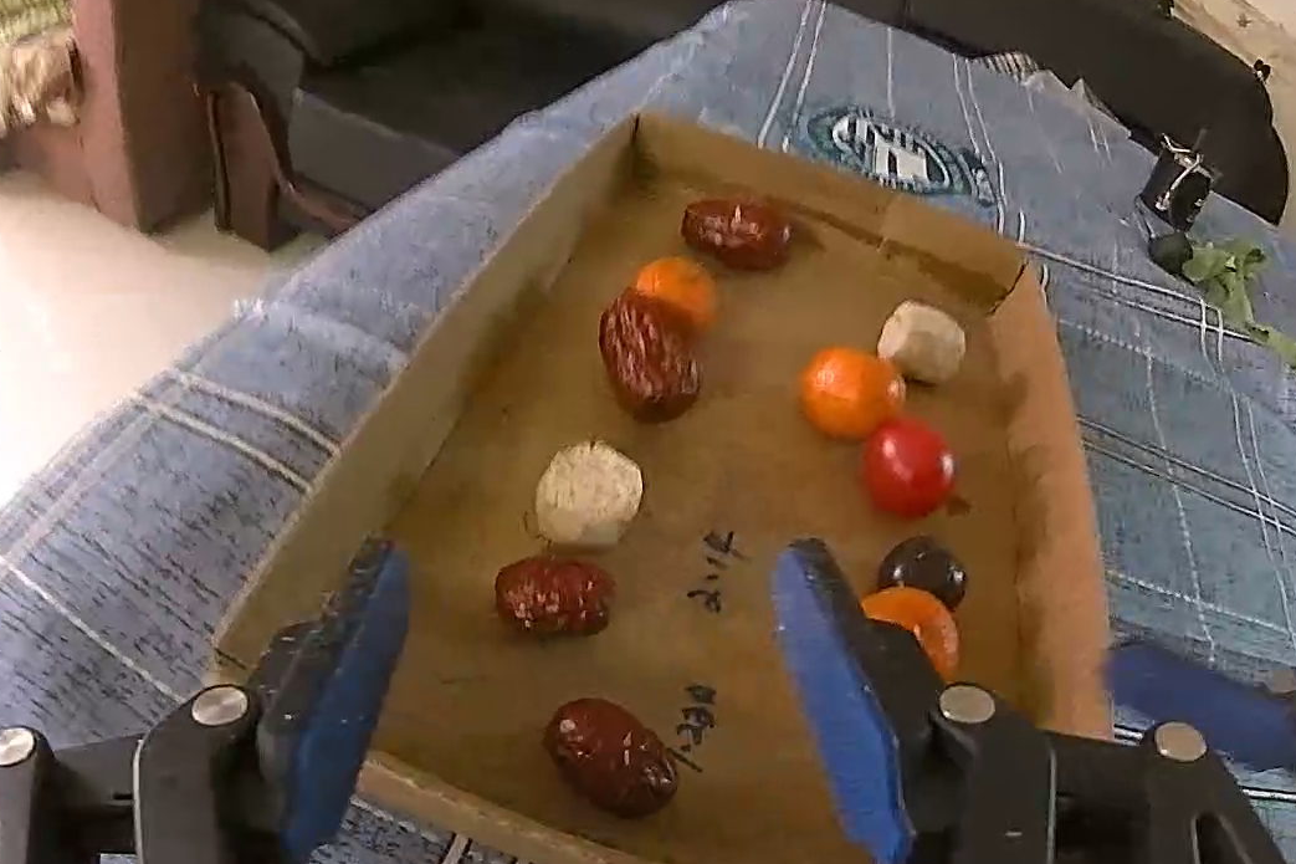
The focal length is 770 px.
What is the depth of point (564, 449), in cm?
23.1
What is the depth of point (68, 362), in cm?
115.1
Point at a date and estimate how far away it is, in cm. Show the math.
Position in the image: (553, 596)
Edges: (495, 596), (613, 596)
Span in pixels = 613 - 495 = 118 px
Actual span: about 2.9 cm
Depth = focal length * actual span / span in pixels = 770 * 2.9 / 118 = 18.9 cm
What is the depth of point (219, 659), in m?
0.130
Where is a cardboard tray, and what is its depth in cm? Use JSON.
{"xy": [1051, 463], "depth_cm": 23.5}
